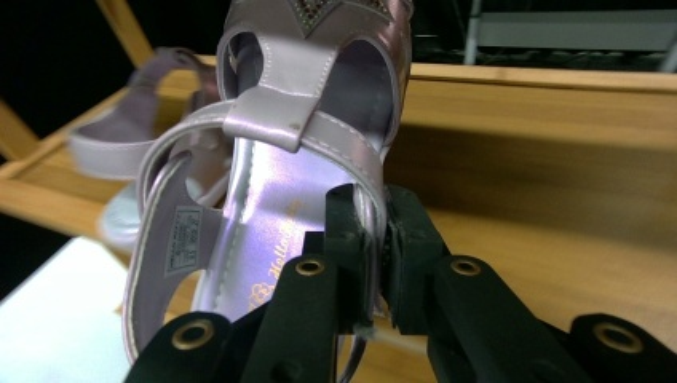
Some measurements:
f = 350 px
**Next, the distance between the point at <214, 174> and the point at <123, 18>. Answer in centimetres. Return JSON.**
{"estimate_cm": 24.2}

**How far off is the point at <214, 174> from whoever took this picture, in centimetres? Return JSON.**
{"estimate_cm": 18.4}

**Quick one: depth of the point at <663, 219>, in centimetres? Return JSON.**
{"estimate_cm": 15.4}

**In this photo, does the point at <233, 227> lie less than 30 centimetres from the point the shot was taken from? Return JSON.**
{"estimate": true}

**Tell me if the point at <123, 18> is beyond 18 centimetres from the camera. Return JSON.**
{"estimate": true}

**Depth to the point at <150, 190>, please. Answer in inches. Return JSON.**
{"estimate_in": 3.7}

